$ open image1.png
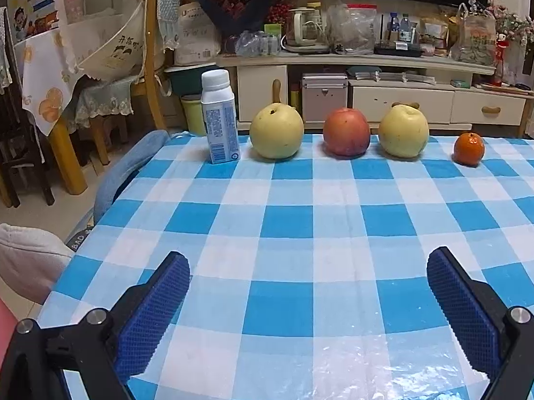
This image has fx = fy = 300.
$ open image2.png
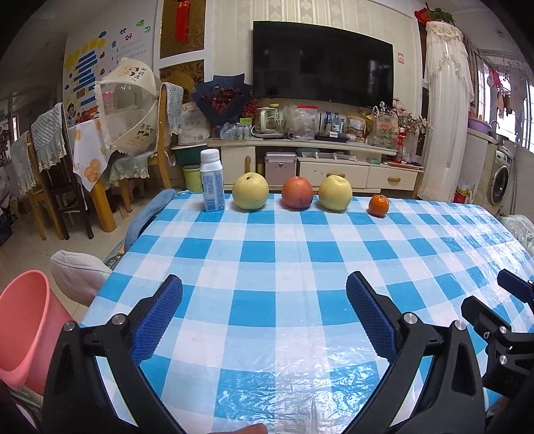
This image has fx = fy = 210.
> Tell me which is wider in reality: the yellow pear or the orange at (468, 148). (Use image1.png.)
yellow pear
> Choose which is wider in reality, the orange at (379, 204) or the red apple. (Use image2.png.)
red apple
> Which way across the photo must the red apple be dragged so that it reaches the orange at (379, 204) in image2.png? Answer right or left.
right
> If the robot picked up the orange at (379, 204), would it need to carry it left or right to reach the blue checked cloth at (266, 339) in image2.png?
left
